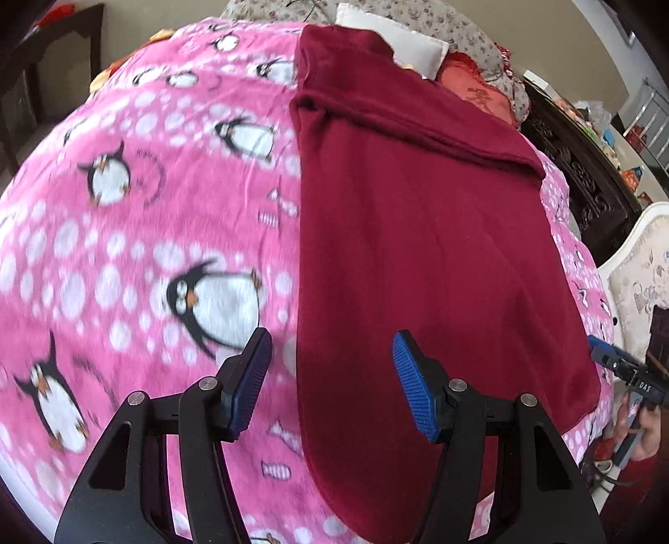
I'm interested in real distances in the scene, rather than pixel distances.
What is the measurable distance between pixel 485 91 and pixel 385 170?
3.133 ft

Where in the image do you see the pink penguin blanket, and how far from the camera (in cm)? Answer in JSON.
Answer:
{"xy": [146, 234], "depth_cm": 11.5}

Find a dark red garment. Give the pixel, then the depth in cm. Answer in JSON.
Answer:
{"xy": [418, 260], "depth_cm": 16.7}

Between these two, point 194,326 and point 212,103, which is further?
point 212,103

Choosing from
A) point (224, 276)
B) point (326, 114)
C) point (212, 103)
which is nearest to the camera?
point (224, 276)

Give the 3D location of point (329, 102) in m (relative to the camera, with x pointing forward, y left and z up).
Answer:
(0.203, 0.001, 0.159)

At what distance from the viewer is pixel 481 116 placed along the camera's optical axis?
31.0 cm

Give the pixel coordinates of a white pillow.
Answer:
[401,37]

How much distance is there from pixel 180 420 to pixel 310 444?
0.218 feet

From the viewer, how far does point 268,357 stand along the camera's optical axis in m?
0.108

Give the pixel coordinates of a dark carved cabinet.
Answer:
(581,167)

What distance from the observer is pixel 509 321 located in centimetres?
16.0

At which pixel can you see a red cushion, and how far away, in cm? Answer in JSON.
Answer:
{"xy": [477, 87], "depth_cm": 66.8}

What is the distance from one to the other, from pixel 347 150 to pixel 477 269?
0.458 ft

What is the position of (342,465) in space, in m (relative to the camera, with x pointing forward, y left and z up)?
(0.097, -0.006, -0.091)

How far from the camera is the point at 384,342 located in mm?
133

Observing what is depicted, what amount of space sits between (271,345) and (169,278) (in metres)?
0.063

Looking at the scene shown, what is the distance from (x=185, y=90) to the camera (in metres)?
0.162

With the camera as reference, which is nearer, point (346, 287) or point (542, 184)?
point (346, 287)

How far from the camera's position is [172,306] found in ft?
0.362

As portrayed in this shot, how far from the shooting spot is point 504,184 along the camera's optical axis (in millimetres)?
266

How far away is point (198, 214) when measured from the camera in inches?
5.27
